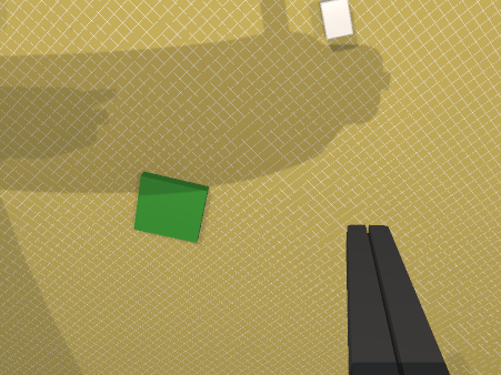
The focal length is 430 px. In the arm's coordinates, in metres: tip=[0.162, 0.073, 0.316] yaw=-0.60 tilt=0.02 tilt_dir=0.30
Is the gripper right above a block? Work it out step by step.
Block: at (337, 17)
Spot straight below the gripper: (323, 37)
Gap right in the image ≈ 0.009 m
Gap up in the image ≈ 0.018 m
Image right, in the arm's axes = (cos(yaw), sin(yaw)) = (cos(-0.60), sin(-0.60)) = (0.825, -0.565)
Image up, in the arm's axes = (-sin(yaw), cos(yaw)) = (0.565, 0.825)
Move = gap right * image right + gap up * image up = 0.009 * (0.825, -0.565) + 0.018 * (0.565, 0.825) = (0.018, 0.010) m
New position = tip + move = (0.162, 0.073) + (0.018, 0.010) = (0.180, 0.083) m
Distance to move = sqrt(0.018^2 + 0.010^2) = 0.021 m
Lined up (within 0.02 m)? 0.021 >= 0.02, so no
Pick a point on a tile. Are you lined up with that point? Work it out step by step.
Tile: at (170, 206)
Spot straight below the gripper: (323, 37)
Gap right in the image ≈ -0.150 m
Gap up in the image ≈ -0.165 m
Image right, in the arm's axes = (cos(yaw), sin(yaw)) = (cos(-0.60), sin(-0.60)) = (0.825, -0.565)
Image up, in the arm's axes = (-sin(yaw), cos(yaw)) = (0.565, 0.825)
Move = gap right * image right + gap up * image up = -0.150 * (0.825, -0.565) + (-0.165) * (0.565, 0.825) = (-0.217, -0.051) m
New position = tip + move = (0.162, 0.073) + (-0.217, -0.051) = (-0.055, 0.022) m
Distance to move = sqrt((-0.217)^2 + (-0.051)^2) = 0.223 m
Lined up (within 0.02 m)? 0.223 >= 0.02, so no
